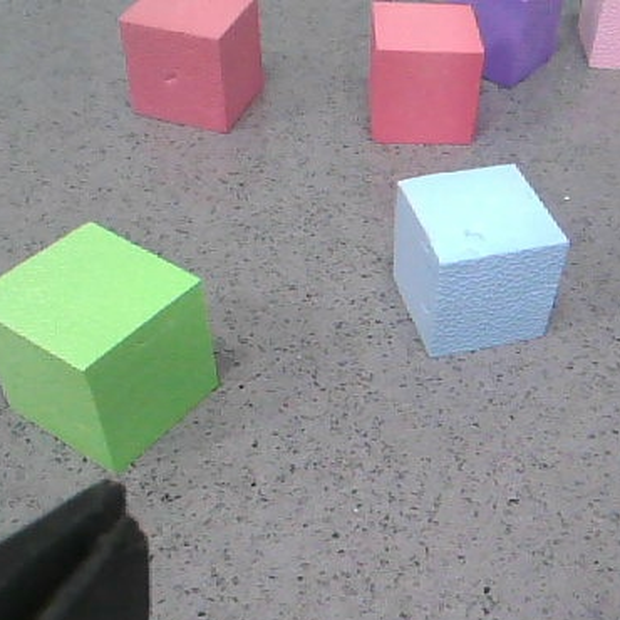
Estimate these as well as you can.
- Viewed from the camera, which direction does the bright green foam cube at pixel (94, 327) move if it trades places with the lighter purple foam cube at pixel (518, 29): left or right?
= right
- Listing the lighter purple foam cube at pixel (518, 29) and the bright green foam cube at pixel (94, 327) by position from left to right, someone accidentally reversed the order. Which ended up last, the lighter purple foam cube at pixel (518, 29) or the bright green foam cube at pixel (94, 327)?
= the bright green foam cube
